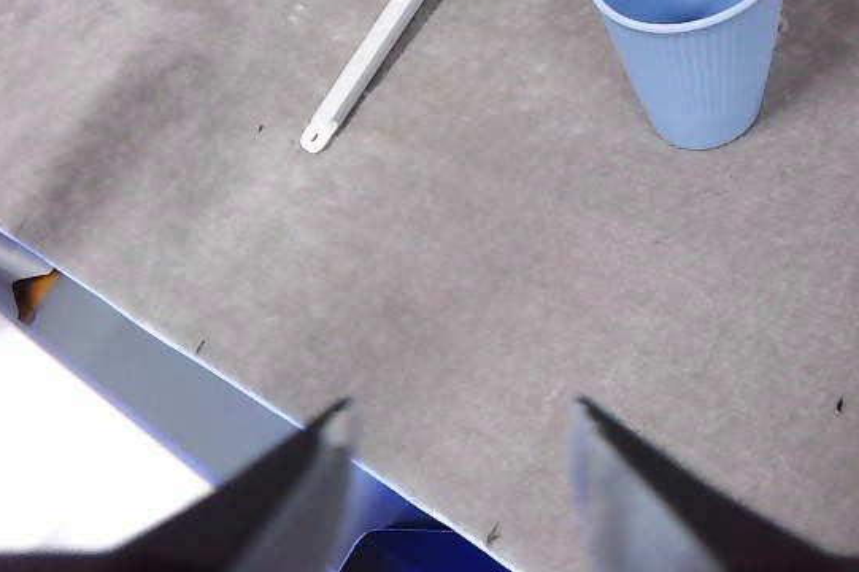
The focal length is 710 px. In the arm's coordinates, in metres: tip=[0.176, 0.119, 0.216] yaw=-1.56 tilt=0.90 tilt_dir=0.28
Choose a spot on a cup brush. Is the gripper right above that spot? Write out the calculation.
Cup brush: at (383, 42)
Spot straight below the gripper: (614, 557)
Offset right in the picture ≈ -0.122 m
Offset up in the picture ≈ 0.322 m
Picture right, in the arm's axes = (cos(yaw), sin(yaw)) = (cos(-1.56), sin(-1.56)) = (0.011, -1.000)
Picture up, in the arm's axes = (-sin(yaw), cos(yaw)) = (1.000, 0.011)
Move = offset right × picture right + offset up × picture up = -0.122 × (0.011, -1.000) + 0.322 × (1.000, 0.011) = (0.321, 0.126) m
Goal = tip + move = (0.176, 0.119) + (0.321, 0.126) = (0.497, 0.245) m
Length of the move = √(0.321² + 0.126²) = 0.345 m
Lined up (within 0.02 m)? 0.345 ≥ 0.02, so no
